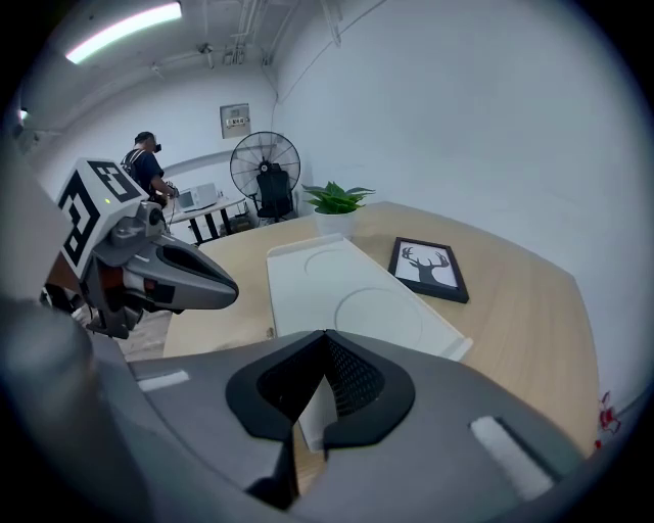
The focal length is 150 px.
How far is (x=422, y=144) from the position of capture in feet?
1.879

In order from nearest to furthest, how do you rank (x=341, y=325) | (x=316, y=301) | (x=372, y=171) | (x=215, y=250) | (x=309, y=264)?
(x=341, y=325) < (x=316, y=301) < (x=309, y=264) < (x=215, y=250) < (x=372, y=171)

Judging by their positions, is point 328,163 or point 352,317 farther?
point 328,163

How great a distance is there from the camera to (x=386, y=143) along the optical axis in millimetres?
740

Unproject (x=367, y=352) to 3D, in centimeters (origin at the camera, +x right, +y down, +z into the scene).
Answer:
(2.1, 5.0, 7.2)

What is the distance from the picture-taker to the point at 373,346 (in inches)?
3.12

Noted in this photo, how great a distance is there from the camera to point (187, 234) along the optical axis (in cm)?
202.7

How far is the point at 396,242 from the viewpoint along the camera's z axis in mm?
384

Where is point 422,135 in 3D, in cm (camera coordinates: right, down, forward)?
(45.0, -58.2, 55.0)

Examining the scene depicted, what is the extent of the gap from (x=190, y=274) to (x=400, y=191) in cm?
95.0

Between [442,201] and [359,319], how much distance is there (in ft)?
2.489

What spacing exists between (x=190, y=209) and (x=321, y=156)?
1.496 m

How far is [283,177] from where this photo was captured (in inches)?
77.57

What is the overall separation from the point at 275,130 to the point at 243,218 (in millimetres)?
1523

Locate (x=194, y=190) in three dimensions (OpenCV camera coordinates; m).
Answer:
(-1.320, -0.663, 1.173)

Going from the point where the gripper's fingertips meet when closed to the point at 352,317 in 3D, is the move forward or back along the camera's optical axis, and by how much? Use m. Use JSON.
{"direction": "forward", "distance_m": 0.032}

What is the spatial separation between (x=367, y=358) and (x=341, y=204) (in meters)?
0.320

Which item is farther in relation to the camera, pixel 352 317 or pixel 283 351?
pixel 352 317

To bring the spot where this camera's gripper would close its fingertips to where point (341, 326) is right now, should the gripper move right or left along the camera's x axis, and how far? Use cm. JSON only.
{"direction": "right", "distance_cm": 1.9}

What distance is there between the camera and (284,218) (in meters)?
2.325

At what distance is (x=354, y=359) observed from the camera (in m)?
0.071

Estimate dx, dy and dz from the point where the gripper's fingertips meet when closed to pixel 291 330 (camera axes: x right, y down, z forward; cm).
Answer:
(-2.6, 1.4, 2.4)

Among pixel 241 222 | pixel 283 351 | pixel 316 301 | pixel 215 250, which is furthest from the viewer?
pixel 241 222

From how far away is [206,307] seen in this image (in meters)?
0.111

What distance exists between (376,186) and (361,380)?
3.455 feet

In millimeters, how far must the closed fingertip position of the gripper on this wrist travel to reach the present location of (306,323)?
34
